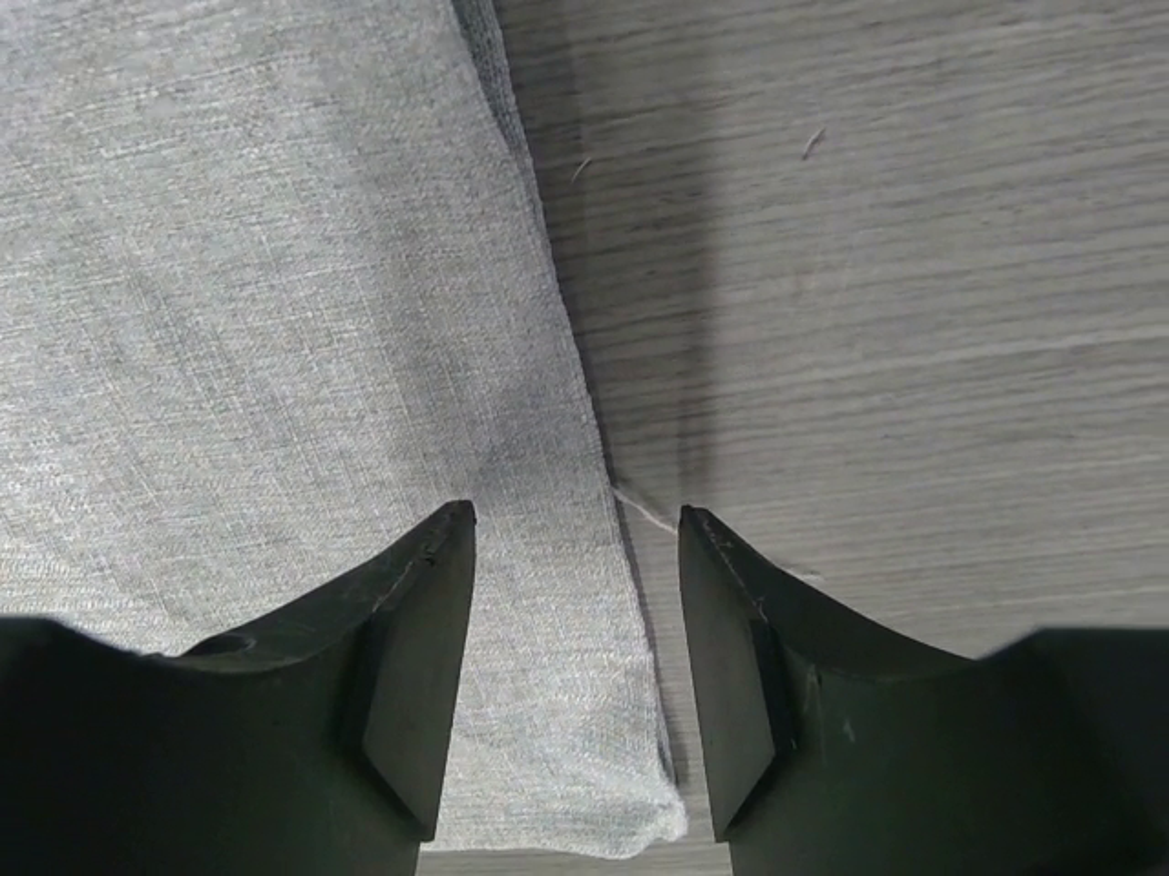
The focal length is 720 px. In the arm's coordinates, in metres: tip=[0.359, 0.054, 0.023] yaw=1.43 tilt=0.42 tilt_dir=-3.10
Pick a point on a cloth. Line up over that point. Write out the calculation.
Cloth: pixel (285, 336)
Spot straight below the gripper: (578, 496)
Error right in the image ≈ -0.059 m
Error up in the image ≈ 0.037 m
Image right, in the arm's axes = (cos(yaw), sin(yaw)) = (cos(1.43), sin(1.43)) = (0.140, 0.990)
Image up, in the arm's axes = (-sin(yaw), cos(yaw)) = (-0.990, 0.140)
Move = error right · image right + error up · image up = -0.059 · (0.140, 0.990) + 0.037 · (-0.990, 0.140) = (-0.045, -0.053) m
New position = tip + move = (0.359, 0.054) + (-0.045, -0.053) = (0.314, 0.001) m
Distance to move = √((-0.045)² + (-0.053)²) = 0.070 m
Lined up before the move (within 0.02 m)? 0.070 ≥ 0.02, so no
